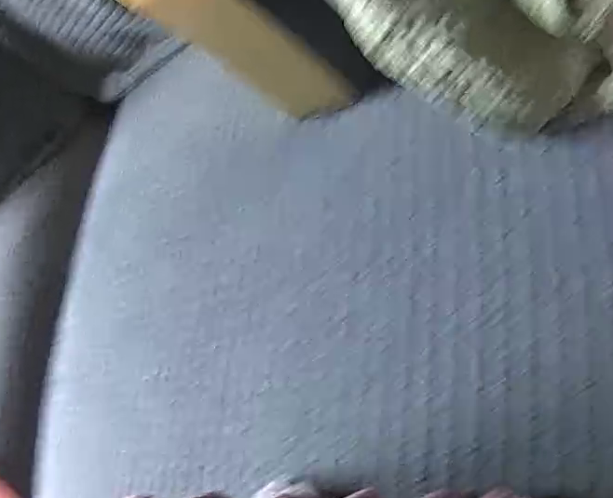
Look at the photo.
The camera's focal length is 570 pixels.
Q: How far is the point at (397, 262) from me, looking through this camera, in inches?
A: 6.0 in.
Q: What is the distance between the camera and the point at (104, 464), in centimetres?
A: I'd estimate 20.5 cm.
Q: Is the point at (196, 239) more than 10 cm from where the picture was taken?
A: yes
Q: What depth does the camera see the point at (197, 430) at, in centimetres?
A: Maybe 17.6 cm.
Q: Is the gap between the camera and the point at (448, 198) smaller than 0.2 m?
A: yes
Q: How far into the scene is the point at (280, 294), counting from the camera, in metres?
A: 0.176 m.
